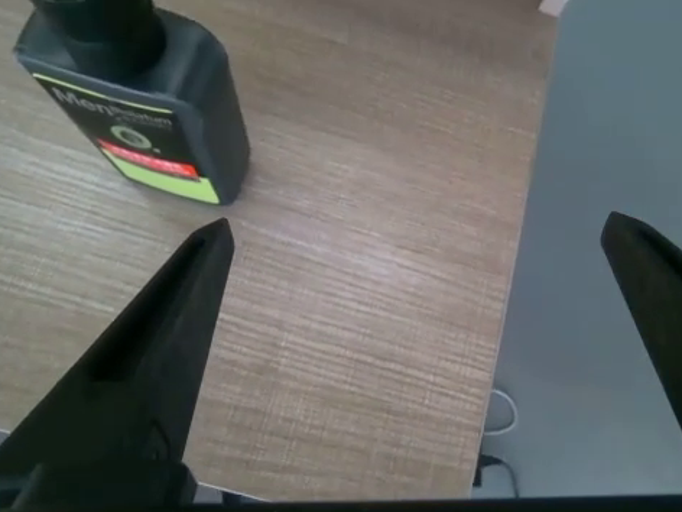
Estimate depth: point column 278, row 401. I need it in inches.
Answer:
roughly 9.2 inches
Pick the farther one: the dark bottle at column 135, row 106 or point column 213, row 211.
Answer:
point column 213, row 211
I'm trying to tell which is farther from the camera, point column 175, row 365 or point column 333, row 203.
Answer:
point column 333, row 203
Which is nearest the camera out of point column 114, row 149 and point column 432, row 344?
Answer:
point column 114, row 149
